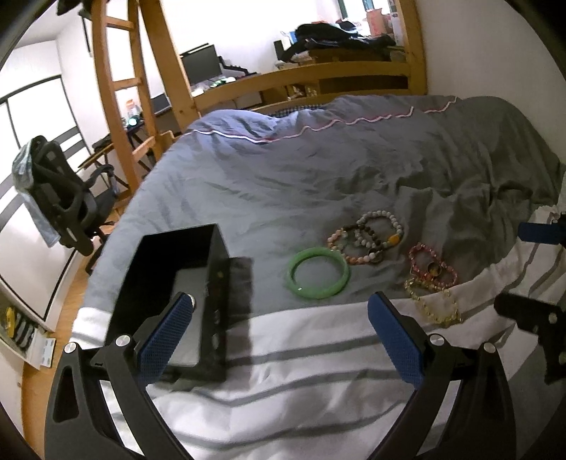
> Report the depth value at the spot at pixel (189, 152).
Around 0.469 m
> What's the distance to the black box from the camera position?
Around 0.278 m
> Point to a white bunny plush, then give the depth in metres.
I can't answer that: there isn't a white bunny plush in the photo.
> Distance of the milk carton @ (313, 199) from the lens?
I can't tell, because I don't see any milk carton.
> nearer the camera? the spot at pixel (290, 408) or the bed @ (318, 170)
The spot at pixel (290, 408)
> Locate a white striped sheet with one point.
(301, 354)
